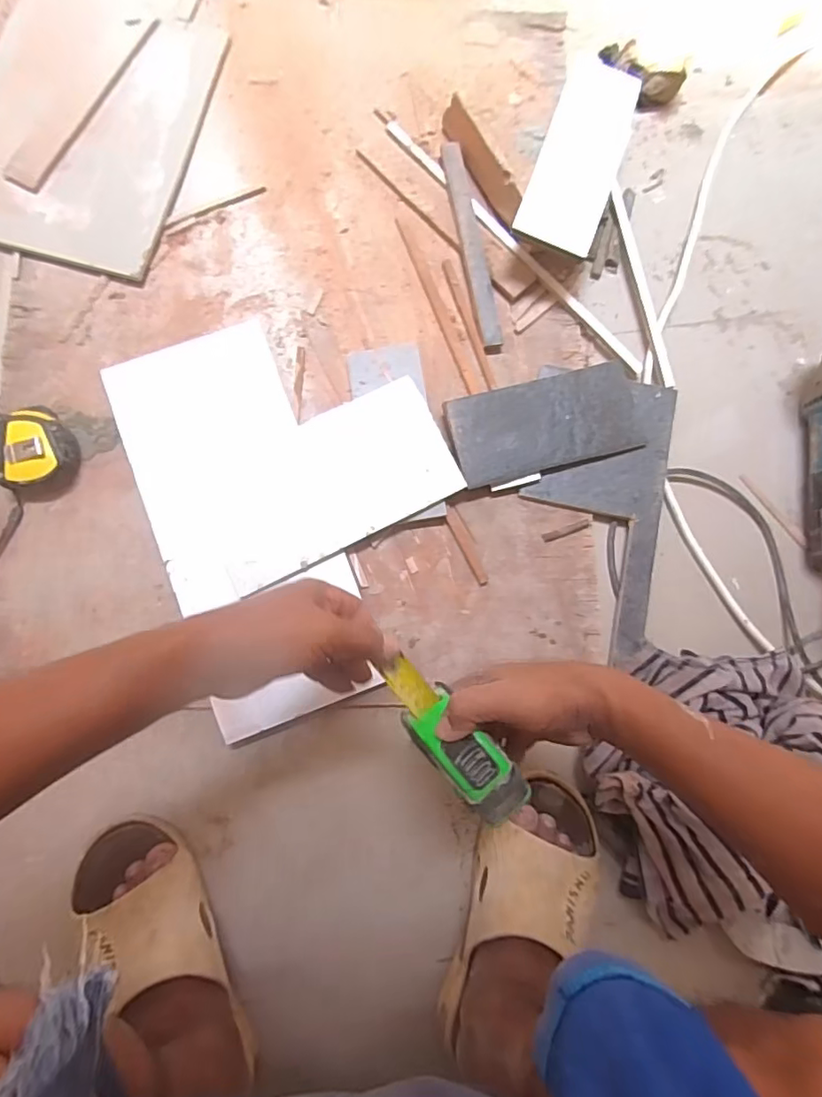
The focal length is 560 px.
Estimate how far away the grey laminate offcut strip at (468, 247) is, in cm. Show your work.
Edge pixels: (448, 141), (494, 353)
Actual size ≈ 23.6 cm
Size in pixels = √((494 - 448)² + (353 - 141)²) = 217 px
Depth = focal length · actual size / size in pixels = 560 · 23.6 / 217 = 60.9 cm
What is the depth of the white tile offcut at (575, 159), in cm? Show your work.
Edge pixels: (614, 68), (549, 247)
Actual size ≈ 19.5 cm
Size in pixels = √((614 - 549)² + (247 - 68)²) = 190 px
Depth = focal length · actual size / size in pixels = 560 · 19.5 / 190 = 57.5 cm
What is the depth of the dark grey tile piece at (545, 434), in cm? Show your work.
Edge pixels: (451, 448), (634, 403)
Actual size ≈ 19.6 cm
Size in pixels = √((634 - 451)² + (448 - 403)²) = 188 px
Depth = focal length · actual size / size in pixels = 560 · 19.6 / 188 = 58.4 cm
